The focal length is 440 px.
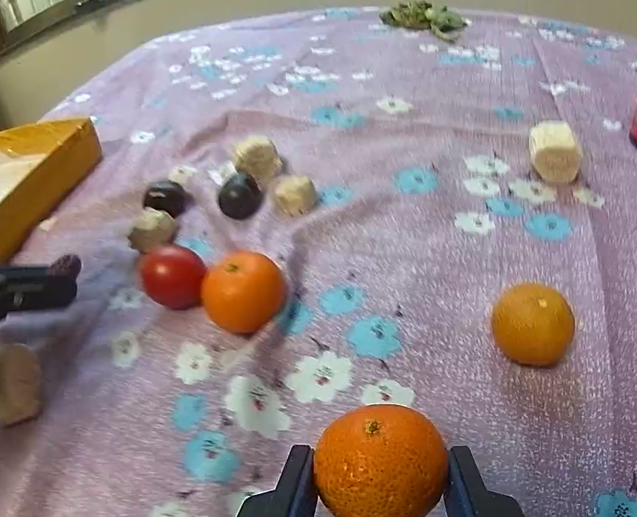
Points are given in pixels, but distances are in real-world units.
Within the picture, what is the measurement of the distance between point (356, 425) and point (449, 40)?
486 mm

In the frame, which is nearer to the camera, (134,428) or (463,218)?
(134,428)

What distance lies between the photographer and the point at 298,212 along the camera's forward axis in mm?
241

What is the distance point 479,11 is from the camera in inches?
22.42

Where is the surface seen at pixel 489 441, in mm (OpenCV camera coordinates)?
(59, 62, 134)

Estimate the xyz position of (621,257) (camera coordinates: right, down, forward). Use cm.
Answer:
(15.2, -0.7, 18.7)

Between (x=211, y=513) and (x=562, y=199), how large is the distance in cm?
23.4

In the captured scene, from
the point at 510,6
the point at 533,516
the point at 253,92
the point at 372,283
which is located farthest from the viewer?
the point at 510,6

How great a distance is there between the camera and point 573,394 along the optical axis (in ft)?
0.459

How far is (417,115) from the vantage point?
0.310 metres

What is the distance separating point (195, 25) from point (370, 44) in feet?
3.647

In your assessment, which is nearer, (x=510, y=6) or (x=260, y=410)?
(x=260, y=410)

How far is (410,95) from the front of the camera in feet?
1.123

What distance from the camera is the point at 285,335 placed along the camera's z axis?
0.604ft

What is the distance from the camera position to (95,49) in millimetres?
1415

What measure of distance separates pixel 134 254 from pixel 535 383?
0.724ft

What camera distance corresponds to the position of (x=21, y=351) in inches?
6.94

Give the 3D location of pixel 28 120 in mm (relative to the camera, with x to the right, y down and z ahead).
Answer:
(-1366, -711, 1689)

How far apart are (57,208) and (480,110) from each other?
1.121ft

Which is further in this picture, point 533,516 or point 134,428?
point 134,428

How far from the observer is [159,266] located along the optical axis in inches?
7.75

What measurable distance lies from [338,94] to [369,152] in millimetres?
110

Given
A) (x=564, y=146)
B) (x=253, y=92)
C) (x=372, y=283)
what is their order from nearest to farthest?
(x=372, y=283) → (x=564, y=146) → (x=253, y=92)
